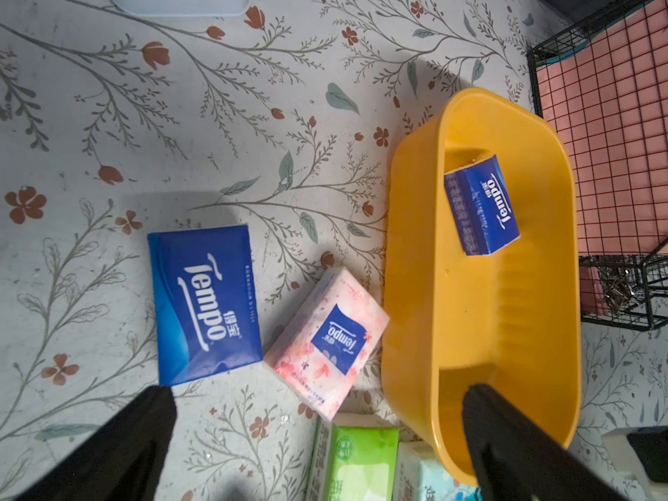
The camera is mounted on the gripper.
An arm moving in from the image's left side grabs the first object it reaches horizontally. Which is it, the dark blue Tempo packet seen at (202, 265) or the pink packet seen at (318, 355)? The dark blue Tempo packet.
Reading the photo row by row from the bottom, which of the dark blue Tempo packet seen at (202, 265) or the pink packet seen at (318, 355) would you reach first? The pink packet.
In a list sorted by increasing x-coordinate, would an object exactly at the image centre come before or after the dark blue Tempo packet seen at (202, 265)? After.
